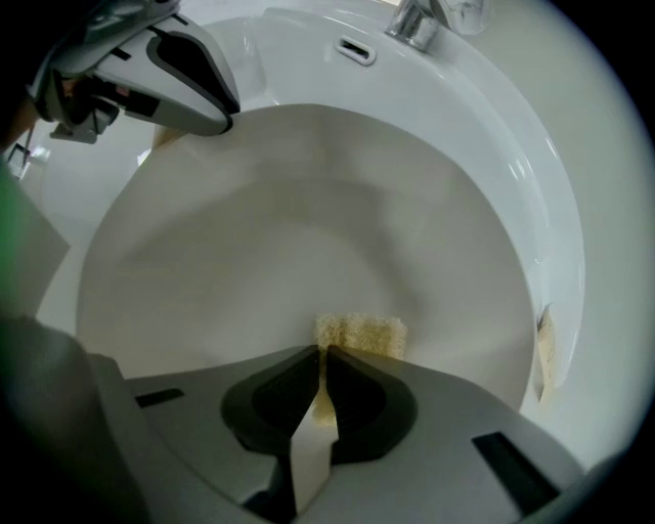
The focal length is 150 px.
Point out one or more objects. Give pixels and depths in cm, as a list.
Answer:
- small yellow sponge (358, 334): 11.6 cm

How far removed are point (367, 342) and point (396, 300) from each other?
0.04 metres

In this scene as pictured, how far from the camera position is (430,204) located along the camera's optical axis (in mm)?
101

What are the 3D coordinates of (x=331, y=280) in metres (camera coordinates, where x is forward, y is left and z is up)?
(0.140, -0.005, -0.013)

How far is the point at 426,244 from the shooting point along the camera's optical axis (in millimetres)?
108

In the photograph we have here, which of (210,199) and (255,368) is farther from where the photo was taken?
(210,199)

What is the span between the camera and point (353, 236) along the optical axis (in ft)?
0.46

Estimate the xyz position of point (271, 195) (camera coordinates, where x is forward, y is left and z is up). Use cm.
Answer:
(13.7, 5.2, 6.7)

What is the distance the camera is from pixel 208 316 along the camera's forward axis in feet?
0.38

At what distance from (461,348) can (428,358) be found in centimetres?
2.5

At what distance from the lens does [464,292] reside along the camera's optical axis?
0.09 metres

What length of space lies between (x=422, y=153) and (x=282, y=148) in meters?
0.11

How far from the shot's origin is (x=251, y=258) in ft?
0.45

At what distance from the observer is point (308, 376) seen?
89mm

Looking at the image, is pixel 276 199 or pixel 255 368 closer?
pixel 255 368

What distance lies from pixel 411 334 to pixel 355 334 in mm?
46

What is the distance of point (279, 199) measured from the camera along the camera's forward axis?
5.46 inches

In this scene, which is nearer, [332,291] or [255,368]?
[255,368]
